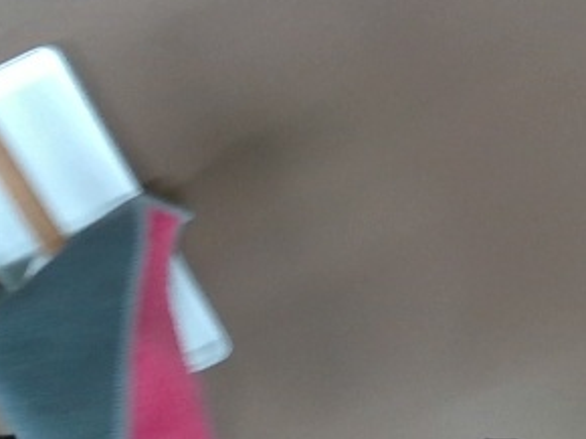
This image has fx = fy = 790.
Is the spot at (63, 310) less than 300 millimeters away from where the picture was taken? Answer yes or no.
no
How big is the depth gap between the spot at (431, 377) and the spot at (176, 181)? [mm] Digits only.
89
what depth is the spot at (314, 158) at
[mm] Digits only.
504
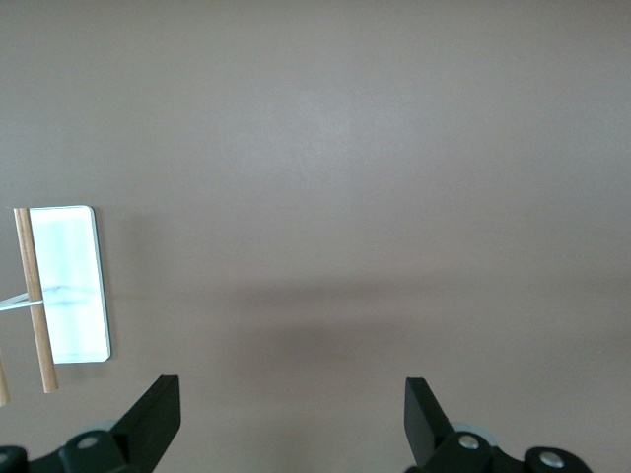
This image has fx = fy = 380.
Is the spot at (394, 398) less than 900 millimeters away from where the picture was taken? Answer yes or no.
yes
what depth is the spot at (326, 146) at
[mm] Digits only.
542
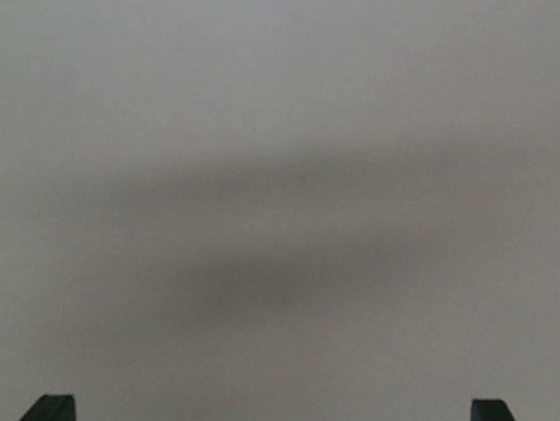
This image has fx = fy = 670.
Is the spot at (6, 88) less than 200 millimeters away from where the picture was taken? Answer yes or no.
no
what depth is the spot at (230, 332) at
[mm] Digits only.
575
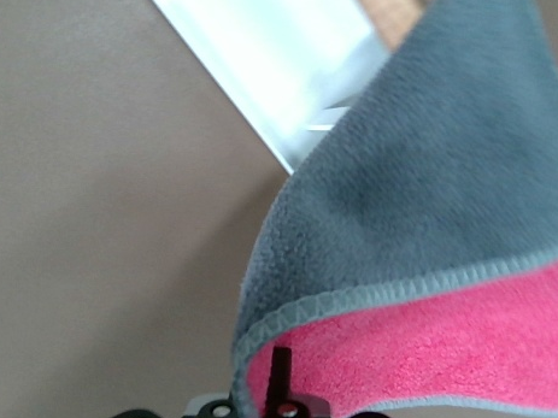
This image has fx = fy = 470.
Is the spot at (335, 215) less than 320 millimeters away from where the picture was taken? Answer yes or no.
yes
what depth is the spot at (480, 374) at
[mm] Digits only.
182
